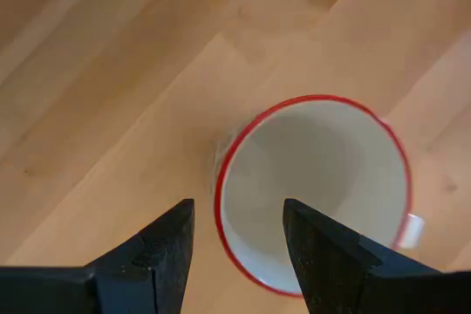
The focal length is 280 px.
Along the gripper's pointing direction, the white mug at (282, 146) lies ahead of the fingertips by 0.099 m.
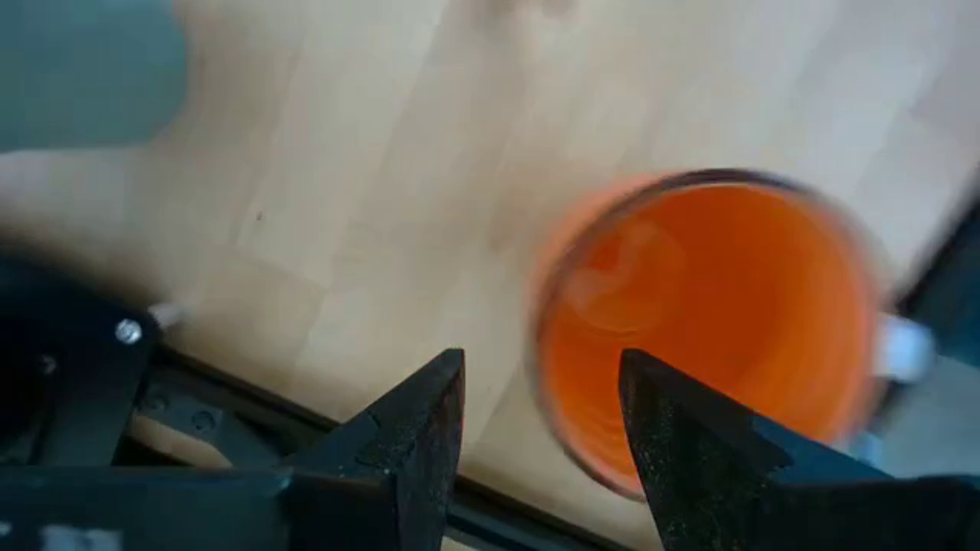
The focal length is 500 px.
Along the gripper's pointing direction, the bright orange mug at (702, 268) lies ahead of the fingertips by 0.107 m.
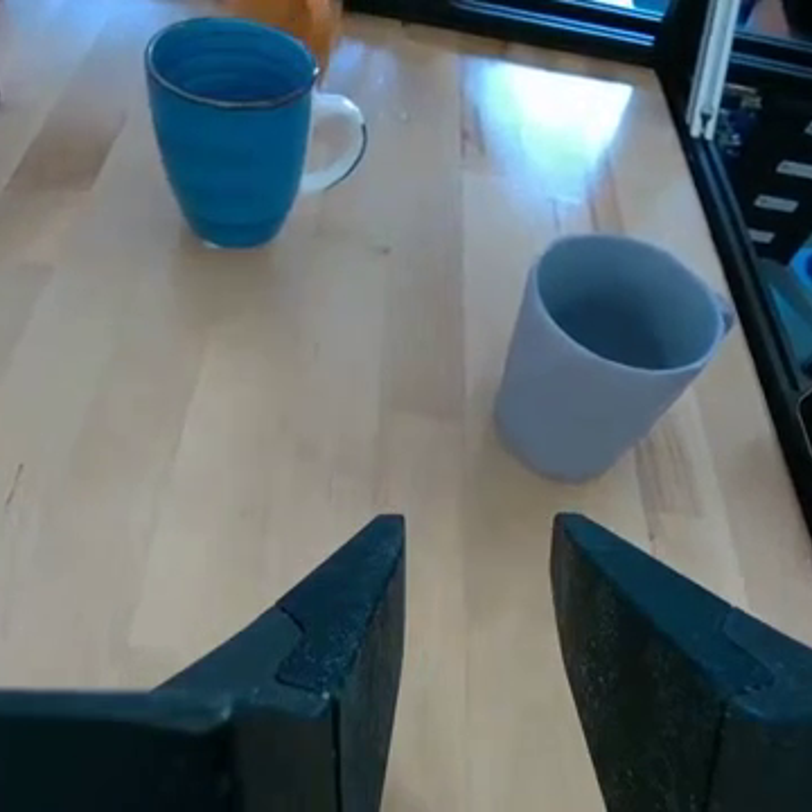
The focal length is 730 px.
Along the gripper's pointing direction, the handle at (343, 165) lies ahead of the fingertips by 0.425 m.
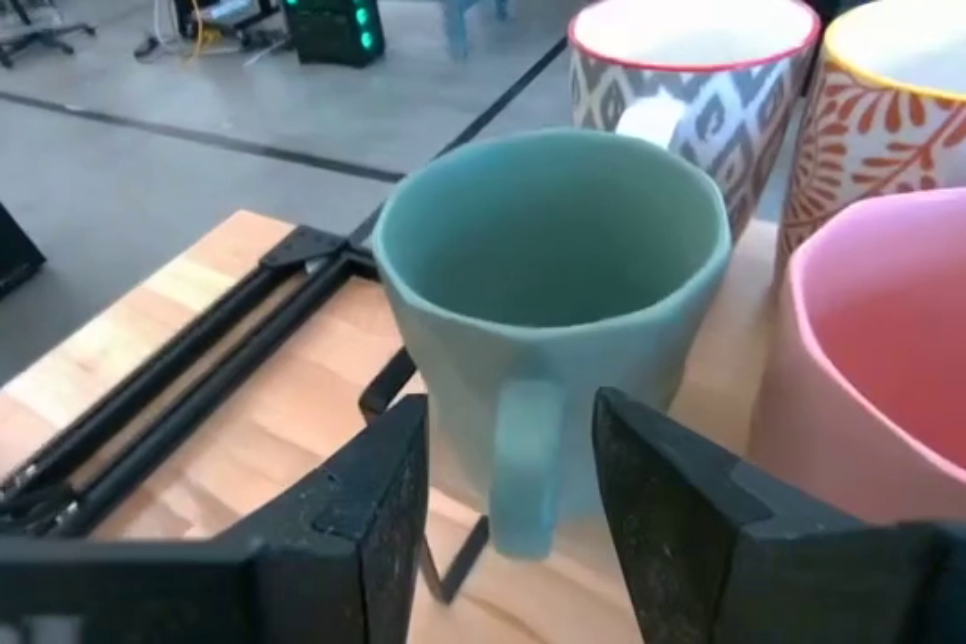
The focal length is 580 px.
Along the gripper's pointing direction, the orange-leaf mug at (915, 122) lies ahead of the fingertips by 0.068 m.
